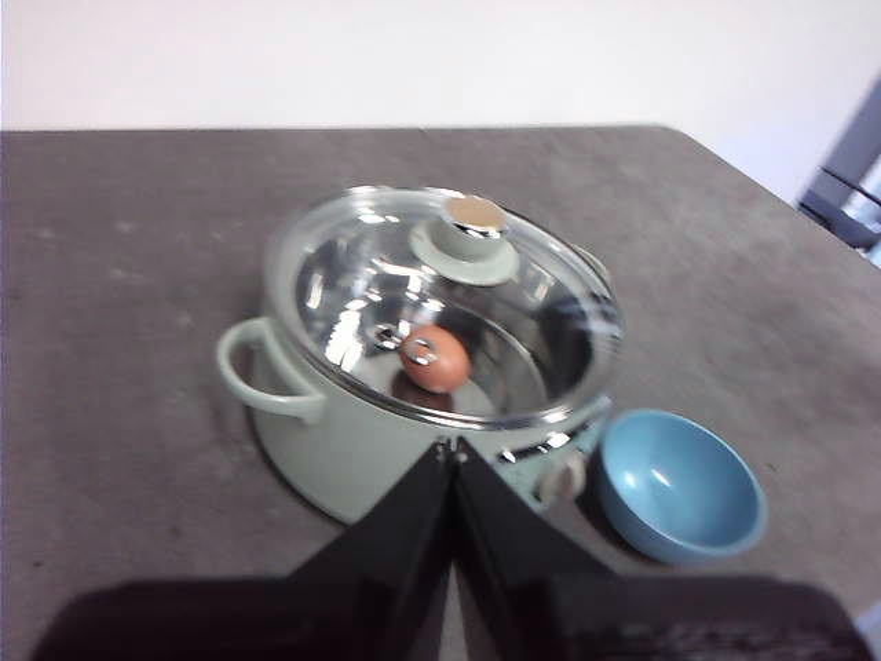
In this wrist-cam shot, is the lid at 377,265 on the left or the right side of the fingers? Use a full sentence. With the gripper as reference, the lid at 377,265 sits to the left.
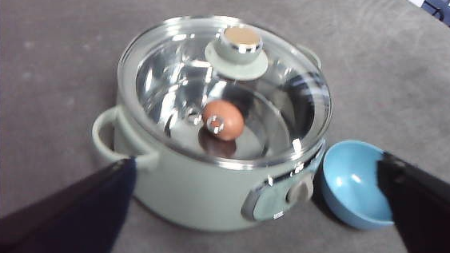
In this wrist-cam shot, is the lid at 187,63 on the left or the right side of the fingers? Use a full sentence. With the gripper as reference, the lid at 187,63 sits to the left.
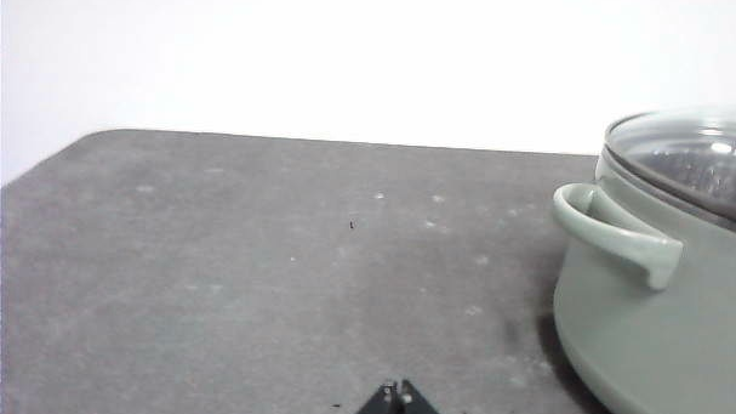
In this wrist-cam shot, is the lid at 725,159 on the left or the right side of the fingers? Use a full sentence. With the gripper as reference, the lid at 725,159 sits to the right.
